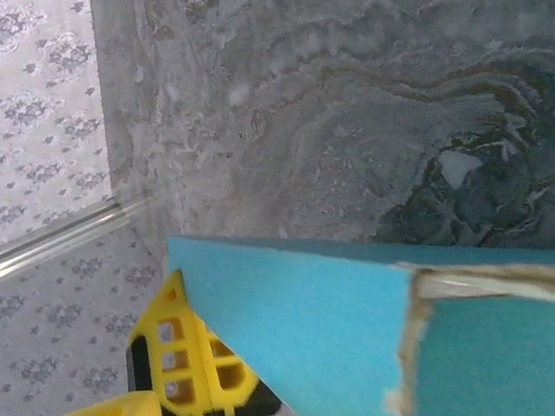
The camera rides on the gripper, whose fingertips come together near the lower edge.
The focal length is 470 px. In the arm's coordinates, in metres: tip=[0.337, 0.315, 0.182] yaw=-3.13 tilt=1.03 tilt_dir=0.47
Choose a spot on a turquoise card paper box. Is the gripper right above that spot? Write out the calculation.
Turquoise card paper box: at (462, 371)
Going straight down, the gripper lands: right of the picture
Offset right in the picture: about 0.024 m (measured in the arm's xy plane; from this camera angle, the point appears left of the landing spot)
Offset up in the picture: about 0.041 m
Picture right, in the arm's axes = (cos(yaw), sin(yaw)) = (cos(-3.13), sin(-3.13)) = (-1.000, -0.012)
Picture up, in the arm's axes = (-sin(yaw), cos(yaw)) = (0.012, -1.000)
Move = offset right * picture right + offset up * picture up = 0.024 * (-1.000, -0.012) + 0.041 * (0.012, -1.000) = (-0.024, -0.041) m
New position = tip + move = (0.337, 0.315) + (-0.024, -0.041) = (0.313, 0.274) m
Distance to move = sqrt((-0.024)^2 + (-0.041)^2) = 0.048 m
Lined up (within 0.02 m)? 0.048 >= 0.02, so no
